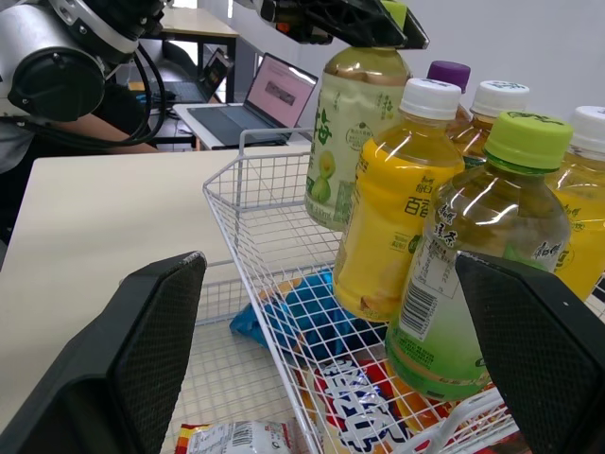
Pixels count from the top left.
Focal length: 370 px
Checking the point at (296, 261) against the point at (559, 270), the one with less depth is the point at (559, 270).
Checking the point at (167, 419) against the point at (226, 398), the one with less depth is the point at (167, 419).
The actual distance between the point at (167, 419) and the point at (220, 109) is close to 131cm.
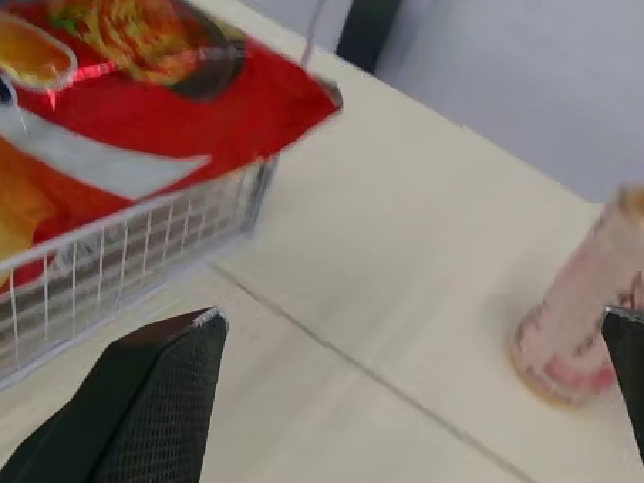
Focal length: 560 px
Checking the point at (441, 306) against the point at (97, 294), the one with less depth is the point at (97, 294).
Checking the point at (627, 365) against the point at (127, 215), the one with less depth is the point at (627, 365).
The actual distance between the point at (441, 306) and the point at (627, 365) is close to 26cm.
